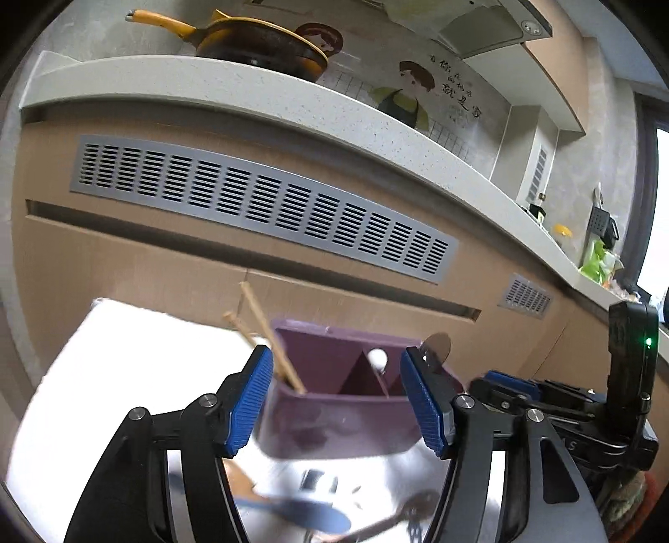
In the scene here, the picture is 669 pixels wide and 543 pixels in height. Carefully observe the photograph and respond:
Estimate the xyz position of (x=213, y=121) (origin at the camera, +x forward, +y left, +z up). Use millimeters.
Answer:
(226, 138, 183)

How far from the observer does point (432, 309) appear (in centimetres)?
43.3

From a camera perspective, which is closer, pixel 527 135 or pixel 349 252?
pixel 349 252

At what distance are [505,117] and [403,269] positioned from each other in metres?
1.14

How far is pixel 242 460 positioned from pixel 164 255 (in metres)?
0.26

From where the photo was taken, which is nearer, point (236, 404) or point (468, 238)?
point (236, 404)

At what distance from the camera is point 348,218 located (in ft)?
1.04

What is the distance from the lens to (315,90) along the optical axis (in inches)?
8.61

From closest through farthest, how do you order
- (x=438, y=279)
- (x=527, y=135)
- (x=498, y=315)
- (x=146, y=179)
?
(x=146, y=179) → (x=438, y=279) → (x=498, y=315) → (x=527, y=135)

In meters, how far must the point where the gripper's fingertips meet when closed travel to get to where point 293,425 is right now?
0.09

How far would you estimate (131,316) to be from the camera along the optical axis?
0.27m

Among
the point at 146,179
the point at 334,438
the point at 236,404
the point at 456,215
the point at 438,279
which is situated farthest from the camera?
the point at 438,279

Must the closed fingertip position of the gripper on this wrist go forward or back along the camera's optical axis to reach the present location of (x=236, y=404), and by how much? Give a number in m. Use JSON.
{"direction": "back", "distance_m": 0.056}

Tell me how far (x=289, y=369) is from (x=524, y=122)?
1320 mm

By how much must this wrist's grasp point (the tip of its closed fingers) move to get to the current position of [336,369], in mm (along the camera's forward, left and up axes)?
(118, -1, -52)

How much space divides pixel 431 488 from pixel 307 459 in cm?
14.3

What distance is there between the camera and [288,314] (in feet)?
1.17

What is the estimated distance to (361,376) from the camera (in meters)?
0.24

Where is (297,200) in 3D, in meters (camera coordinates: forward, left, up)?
(0.292, 0.045, 0.097)

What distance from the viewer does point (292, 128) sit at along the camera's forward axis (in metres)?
0.24

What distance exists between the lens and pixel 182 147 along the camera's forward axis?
22.8 centimetres

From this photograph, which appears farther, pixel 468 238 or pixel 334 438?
pixel 468 238

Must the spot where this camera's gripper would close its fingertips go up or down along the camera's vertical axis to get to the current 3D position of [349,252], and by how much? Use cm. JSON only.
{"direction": "up", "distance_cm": 7.5}

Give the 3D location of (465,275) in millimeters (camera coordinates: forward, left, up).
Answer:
(408, -226, 13)

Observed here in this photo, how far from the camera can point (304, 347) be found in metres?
0.23

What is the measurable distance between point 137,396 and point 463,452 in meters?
0.27

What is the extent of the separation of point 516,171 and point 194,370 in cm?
123.6
